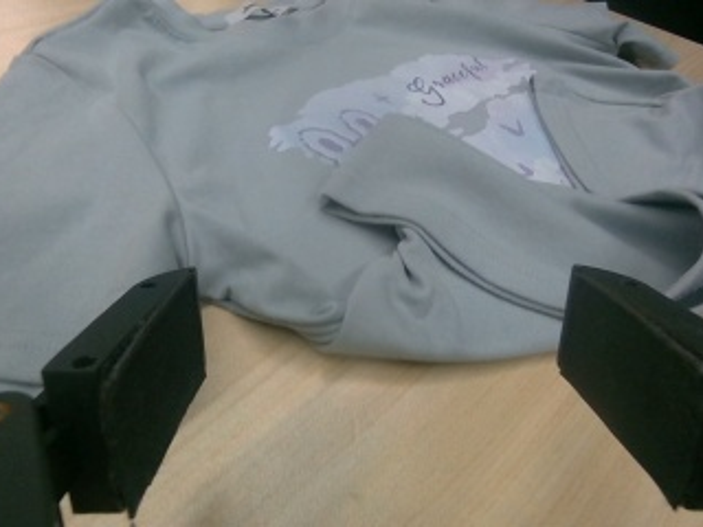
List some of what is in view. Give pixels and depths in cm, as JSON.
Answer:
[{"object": "folded hem", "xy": [486, 240], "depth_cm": 18.3}]

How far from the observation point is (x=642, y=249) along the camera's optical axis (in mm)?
186

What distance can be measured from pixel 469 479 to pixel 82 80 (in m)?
0.243

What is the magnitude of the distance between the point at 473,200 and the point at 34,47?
22.9 centimetres

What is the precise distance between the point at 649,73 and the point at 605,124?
6.8cm

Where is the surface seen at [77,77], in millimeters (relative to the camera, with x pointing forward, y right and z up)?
(228, -135, 92)

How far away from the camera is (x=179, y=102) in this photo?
9.02 inches

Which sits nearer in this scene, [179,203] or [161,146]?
[179,203]

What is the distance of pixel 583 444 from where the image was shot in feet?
0.485

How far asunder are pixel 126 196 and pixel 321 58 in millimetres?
168

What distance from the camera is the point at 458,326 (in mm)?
159

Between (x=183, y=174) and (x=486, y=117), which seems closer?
(x=183, y=174)

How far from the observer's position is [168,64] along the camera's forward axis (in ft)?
0.807

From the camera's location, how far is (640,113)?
0.298m

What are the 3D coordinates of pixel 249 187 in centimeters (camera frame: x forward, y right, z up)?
(20.0, -4.3, 3.2)

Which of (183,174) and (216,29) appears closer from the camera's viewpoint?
(183,174)

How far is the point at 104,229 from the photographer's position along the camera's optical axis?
6.64 inches

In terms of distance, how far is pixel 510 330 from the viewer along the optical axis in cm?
16.5
